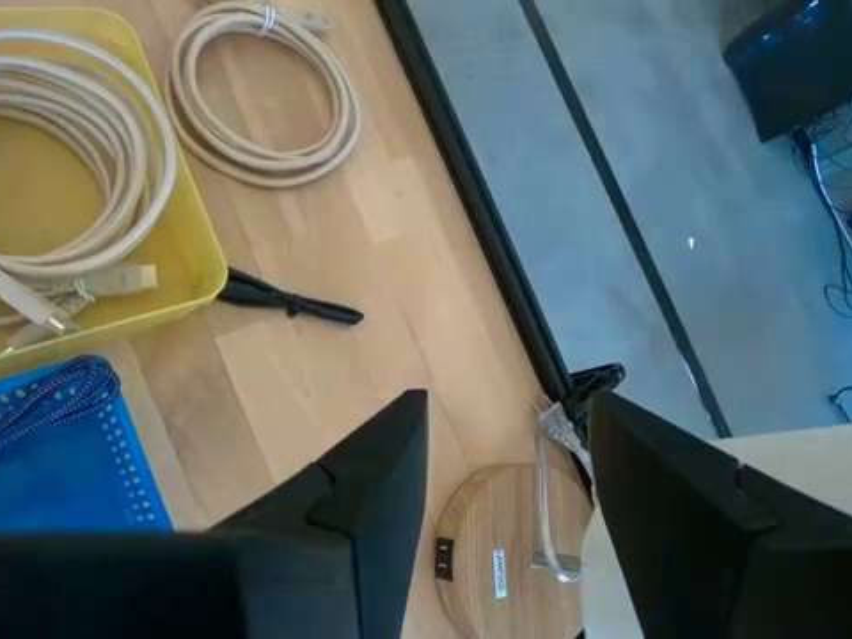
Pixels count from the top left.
Q: Could the gripper sweep through the whole right half of the photo and hit the part of the shallow yellow plastic tray at pixel <23, 205>?
A: no
Q: Relative to the blue basket at pixel <66, 481>, is the camera's pointing error a rightward one?
A: yes
Q: Suppose a fan blew on the shallow yellow plastic tray at pixel <23, 205> from the side that faces the centre of the picture. Which way would it get pushed, left or right?
A: left
